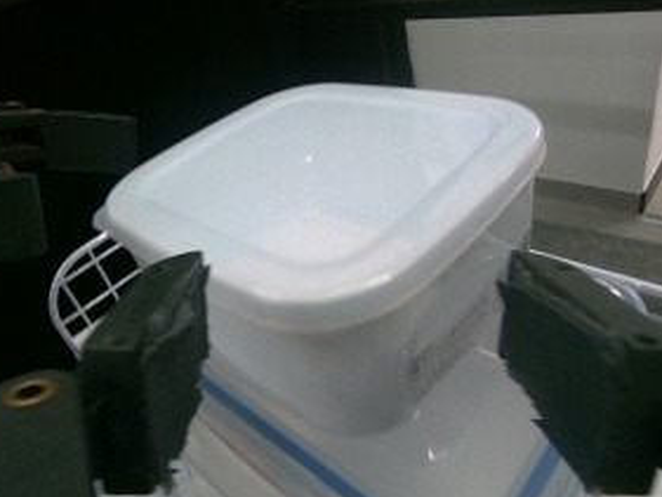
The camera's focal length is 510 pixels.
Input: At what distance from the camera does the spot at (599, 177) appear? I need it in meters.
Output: about 1.64 metres
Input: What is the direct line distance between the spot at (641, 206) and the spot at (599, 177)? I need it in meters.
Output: about 0.15 metres
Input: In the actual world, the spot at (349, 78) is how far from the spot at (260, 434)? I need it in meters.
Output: about 1.39 metres
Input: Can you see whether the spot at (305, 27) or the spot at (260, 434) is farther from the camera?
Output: the spot at (305, 27)
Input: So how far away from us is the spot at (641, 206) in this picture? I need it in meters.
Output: about 1.61 metres
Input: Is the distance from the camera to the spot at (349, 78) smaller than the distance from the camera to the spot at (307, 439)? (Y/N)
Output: N
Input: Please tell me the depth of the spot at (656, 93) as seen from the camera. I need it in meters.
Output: about 1.39 metres
